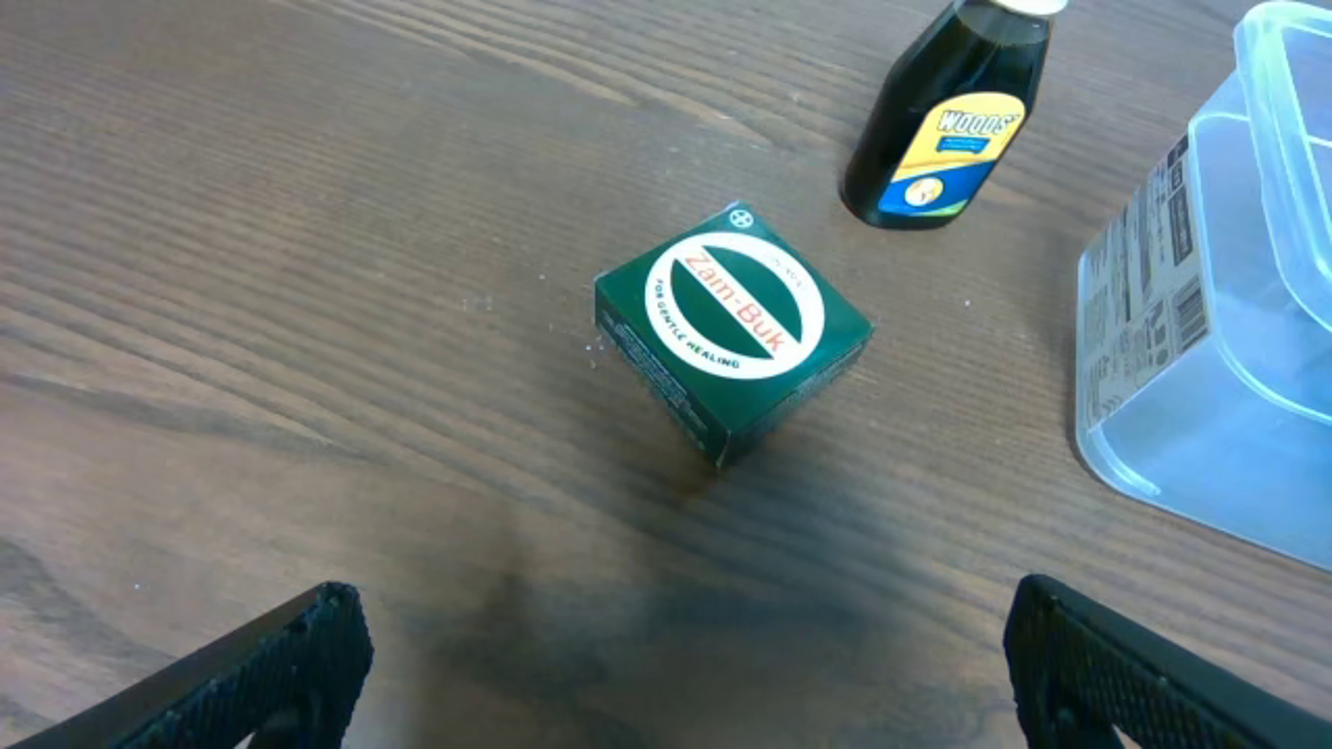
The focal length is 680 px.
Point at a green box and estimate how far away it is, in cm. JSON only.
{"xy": [733, 329], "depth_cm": 20.5}
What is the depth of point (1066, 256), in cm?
27.6
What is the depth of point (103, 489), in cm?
18.3
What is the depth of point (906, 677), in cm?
18.4
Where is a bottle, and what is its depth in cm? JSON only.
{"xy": [948, 125], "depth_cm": 22.8}
